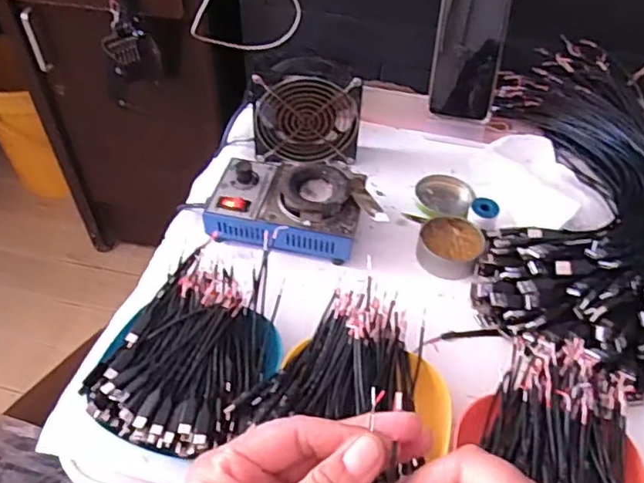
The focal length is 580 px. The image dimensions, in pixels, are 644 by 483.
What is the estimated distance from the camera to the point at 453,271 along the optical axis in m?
0.57

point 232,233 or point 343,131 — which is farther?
point 343,131

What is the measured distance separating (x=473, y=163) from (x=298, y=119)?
0.20 metres

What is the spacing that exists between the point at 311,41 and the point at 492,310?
44.4 cm

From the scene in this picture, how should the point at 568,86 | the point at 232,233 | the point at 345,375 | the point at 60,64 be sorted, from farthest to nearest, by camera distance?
the point at 60,64 > the point at 568,86 > the point at 232,233 > the point at 345,375

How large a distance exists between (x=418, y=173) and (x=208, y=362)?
35.0 cm

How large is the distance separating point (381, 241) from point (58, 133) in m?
0.73

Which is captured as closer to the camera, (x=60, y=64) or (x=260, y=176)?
(x=260, y=176)

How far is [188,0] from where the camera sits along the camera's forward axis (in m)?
0.80

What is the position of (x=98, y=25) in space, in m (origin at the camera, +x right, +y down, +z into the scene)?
(-0.339, -0.327, 0.882)

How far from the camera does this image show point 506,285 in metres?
0.54

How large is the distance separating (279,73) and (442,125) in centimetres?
23.4

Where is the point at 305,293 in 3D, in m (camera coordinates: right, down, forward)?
(-0.015, 0.050, 0.557)

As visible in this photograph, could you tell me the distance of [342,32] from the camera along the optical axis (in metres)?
0.77

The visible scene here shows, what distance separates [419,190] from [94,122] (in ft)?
2.16

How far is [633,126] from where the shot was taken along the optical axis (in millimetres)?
674

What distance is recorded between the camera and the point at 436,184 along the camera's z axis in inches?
26.26

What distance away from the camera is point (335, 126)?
684 mm

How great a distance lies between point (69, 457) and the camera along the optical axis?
443 millimetres

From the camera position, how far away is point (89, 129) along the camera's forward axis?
1049mm

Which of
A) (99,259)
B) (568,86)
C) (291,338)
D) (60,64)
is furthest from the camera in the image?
(99,259)

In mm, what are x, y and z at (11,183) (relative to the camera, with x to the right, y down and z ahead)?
(-748, -140, 1405)

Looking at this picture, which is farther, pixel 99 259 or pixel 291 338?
pixel 99 259
